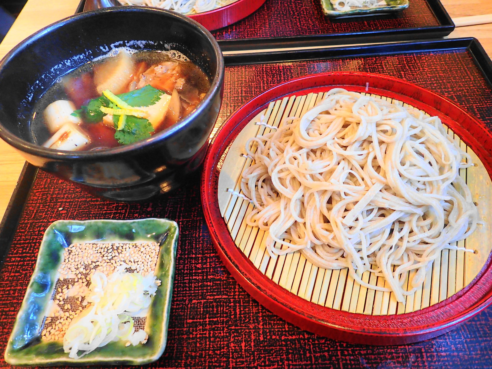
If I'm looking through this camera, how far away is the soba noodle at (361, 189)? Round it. I'd say 28 cm.
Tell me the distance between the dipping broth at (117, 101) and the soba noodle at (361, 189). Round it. Best guess: 18 cm.
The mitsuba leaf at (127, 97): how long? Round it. 6 cm end to end.
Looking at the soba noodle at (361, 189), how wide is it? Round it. It's about 17 cm across.
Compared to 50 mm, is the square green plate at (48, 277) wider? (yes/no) yes
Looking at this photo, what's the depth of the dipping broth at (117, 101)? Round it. Roughly 27 cm from the viewpoint.
